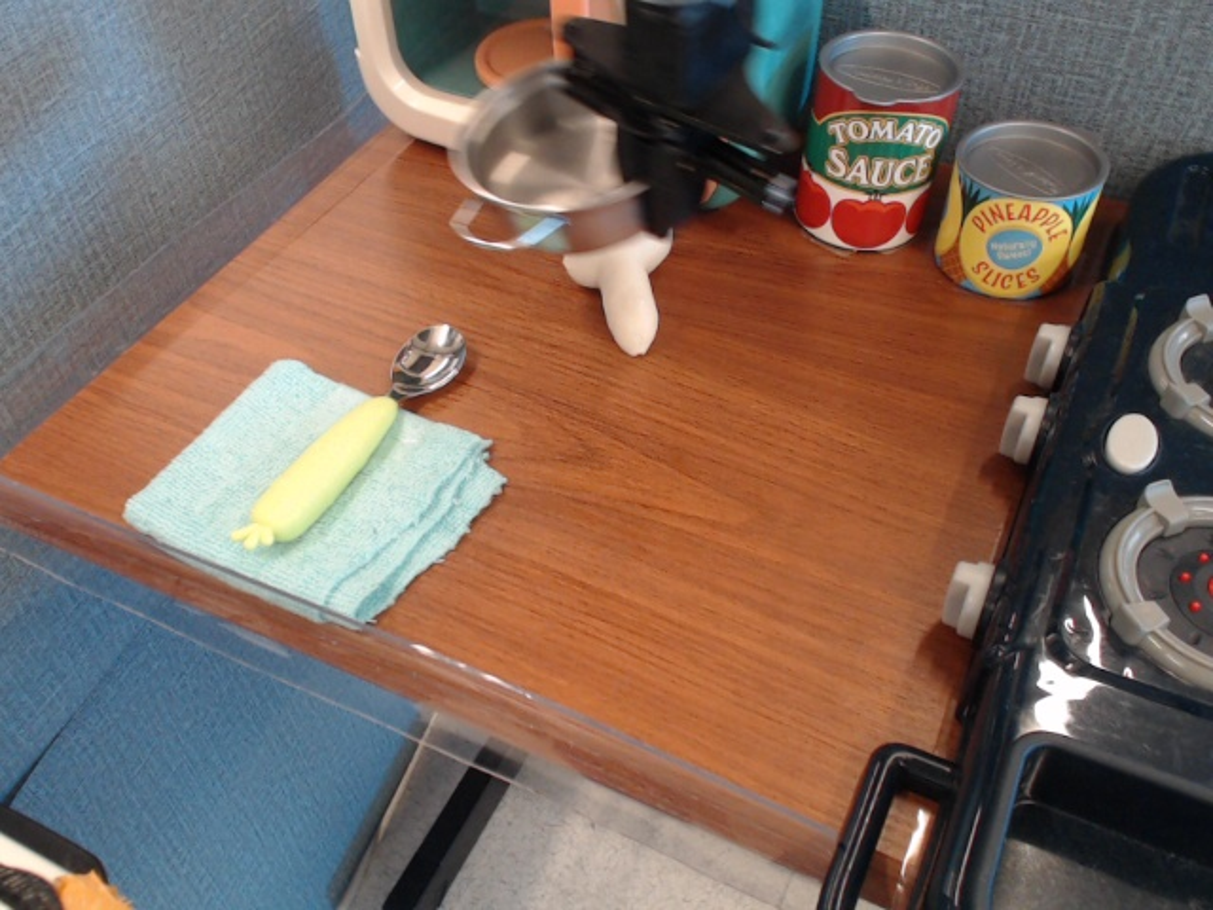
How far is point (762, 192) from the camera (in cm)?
40.8
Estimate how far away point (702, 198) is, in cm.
45.4
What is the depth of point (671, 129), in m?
0.422
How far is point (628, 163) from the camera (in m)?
0.436
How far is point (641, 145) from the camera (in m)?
0.429
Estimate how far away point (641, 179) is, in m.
0.442
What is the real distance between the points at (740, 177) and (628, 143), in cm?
4.6
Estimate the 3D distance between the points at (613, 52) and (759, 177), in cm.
7.2
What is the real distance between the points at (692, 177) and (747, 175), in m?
0.022
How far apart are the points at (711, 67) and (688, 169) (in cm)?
3.6
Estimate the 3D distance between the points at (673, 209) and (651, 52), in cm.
6.4
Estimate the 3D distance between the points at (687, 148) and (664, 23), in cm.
4.8
